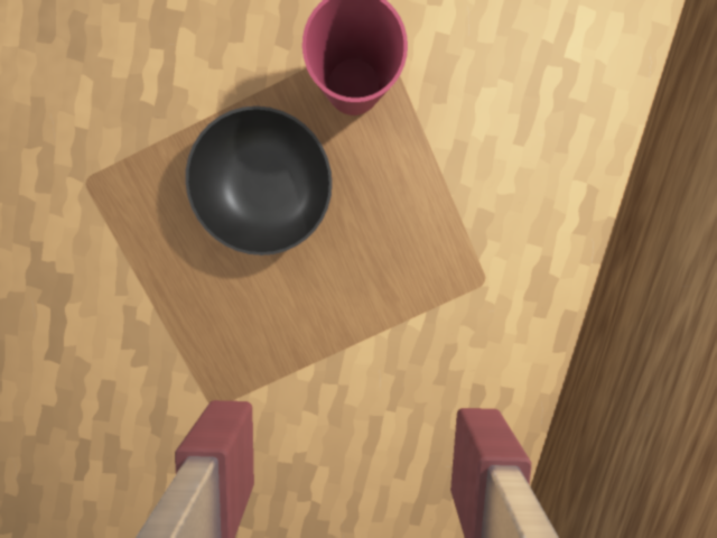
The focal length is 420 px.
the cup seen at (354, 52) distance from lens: 41.0 centimeters
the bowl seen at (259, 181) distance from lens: 44.2 centimeters
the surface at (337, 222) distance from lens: 45.5 centimeters
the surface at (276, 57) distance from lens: 42.8 centimeters
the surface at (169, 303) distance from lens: 46.5 centimeters
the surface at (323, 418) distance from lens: 49.1 centimeters
